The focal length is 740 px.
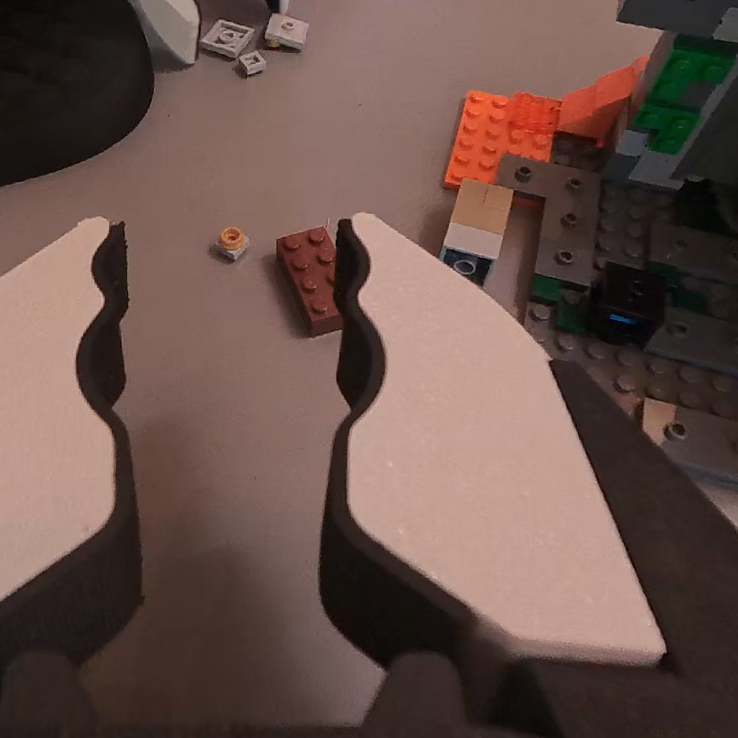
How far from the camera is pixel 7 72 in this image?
0.770ft

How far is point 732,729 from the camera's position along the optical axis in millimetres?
67

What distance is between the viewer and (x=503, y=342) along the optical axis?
0.101m

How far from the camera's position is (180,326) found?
8.53 inches

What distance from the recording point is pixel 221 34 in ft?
0.908

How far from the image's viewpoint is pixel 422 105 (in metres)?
0.274

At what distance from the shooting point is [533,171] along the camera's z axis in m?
0.253
